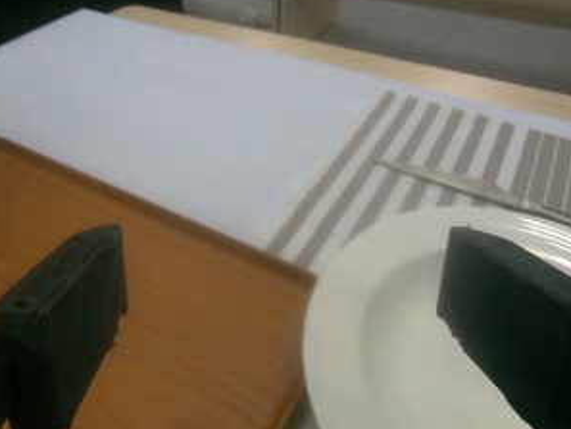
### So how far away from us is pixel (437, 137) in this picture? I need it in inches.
Roughly 15.9 in.

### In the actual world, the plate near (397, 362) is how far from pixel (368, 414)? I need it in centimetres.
Roughly 4.4 cm.

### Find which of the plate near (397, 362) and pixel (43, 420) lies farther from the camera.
The plate near (397, 362).

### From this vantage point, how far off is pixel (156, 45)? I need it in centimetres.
Roughly 53.8 cm.

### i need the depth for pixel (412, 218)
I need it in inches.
Roughly 11.0 in.

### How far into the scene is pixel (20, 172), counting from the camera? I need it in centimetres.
Roughly 35.2 cm.

